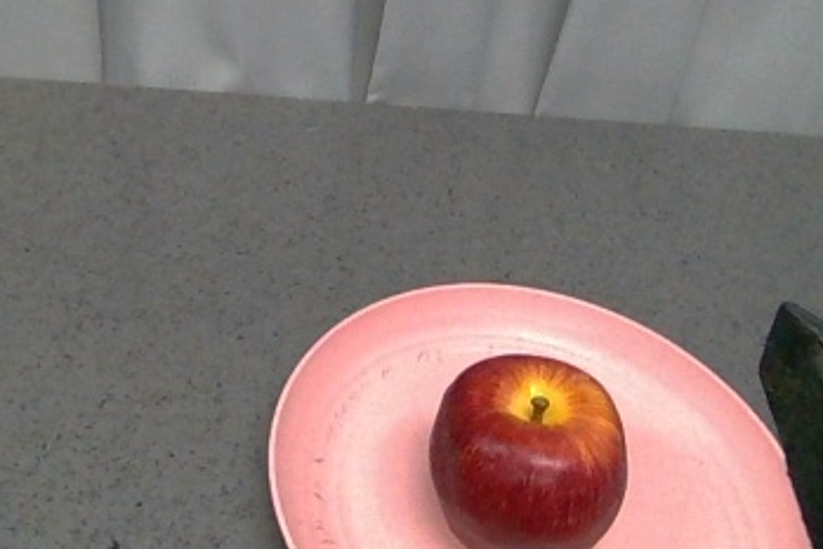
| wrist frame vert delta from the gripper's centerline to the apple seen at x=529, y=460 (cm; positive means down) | 20.5 |
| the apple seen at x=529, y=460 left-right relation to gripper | right |
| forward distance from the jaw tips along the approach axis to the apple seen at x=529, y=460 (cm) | 16.8 |
